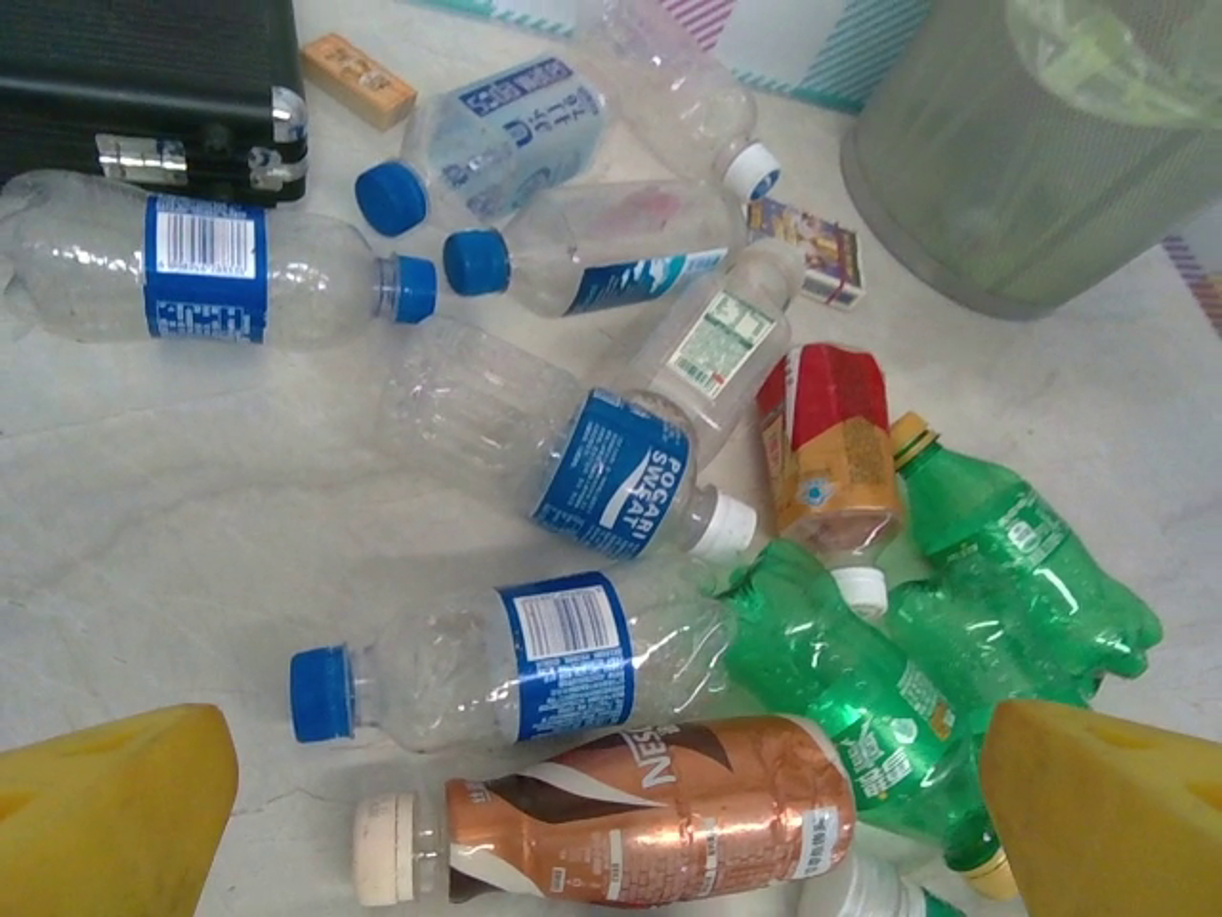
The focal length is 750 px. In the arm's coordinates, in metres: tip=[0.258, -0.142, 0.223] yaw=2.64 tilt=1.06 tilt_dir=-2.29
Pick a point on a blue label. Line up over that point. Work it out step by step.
Blue label: at (205, 247)
Spot straight below the gripper: (400, 859)
Error right in the picture ~ -0.105 m
Error up in the picture ~ 0.198 m
Picture right, in the arm's axes = (cos(yaw), sin(yaw)) = (cos(2.64), sin(2.64)) = (-0.877, 0.481)
Picture up, in the arm's axes = (-sin(yaw), cos(yaw)) = (-0.481, -0.877)
Move = error right * picture right + error up * picture up = -0.105 * (-0.877, 0.481) + 0.198 * (-0.481, -0.877) = (-0.003, -0.224) m
New position = tip + move = (0.258, -0.142) + (-0.003, -0.224) = (0.255, -0.366) m
Distance to move = sqrt((-0.003)**2 + (-0.224)**2) = 0.224 m
Lined up already (within 0.02 m)? 0.224 >= 0.02, so no
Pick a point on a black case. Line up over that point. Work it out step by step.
Black case: at (176, 96)
Spot straight below the gripper: (400, 859)
Error right in the picture ~ -0.133 m
Error up in the picture ~ 0.265 m
Picture right, in the arm's axes = (cos(yaw), sin(yaw)) = (cos(2.64), sin(2.64)) = (-0.877, 0.481)
Picture up, in the arm's axes = (-sin(yaw), cos(yaw)) = (-0.481, -0.877)
Move = error right * picture right + error up * picture up = -0.133 * (-0.877, 0.481) + 0.265 * (-0.481, -0.877) = (-0.011, -0.296) m
New position = tip + move = (0.258, -0.142) + (-0.011, -0.296) = (0.247, -0.438) m
Distance to move = sqrt((-0.011)**2 + (-0.296)**2) = 0.296 m
Lined up already (within 0.02 m)? 0.296 >= 0.02, so no
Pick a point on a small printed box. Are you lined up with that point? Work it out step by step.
Small printed box: at (829, 247)
Spot straight below the gripper: (400, 859)
Error right in the picture ~ 0.221 m
Error up in the picture ~ 0.354 m
Picture right, in the arm's axes = (cos(yaw), sin(yaw)) = (cos(2.64), sin(2.64)) = (-0.877, 0.481)
Picture up, in the arm's axes = (-sin(yaw), cos(yaw)) = (-0.481, -0.877)
Move = error right * picture right + error up * picture up = 0.221 * (-0.877, 0.481) + 0.354 * (-0.481, -0.877) = (-0.364, -0.204) m
New position = tip + move = (0.258, -0.142) + (-0.364, -0.204) = (-0.106, -0.346) m
Distance to move = sqrt((-0.364)**2 + (-0.204)**2) = 0.417 m
Lined up (within 0.02 m)? 0.417 >= 0.02, so no
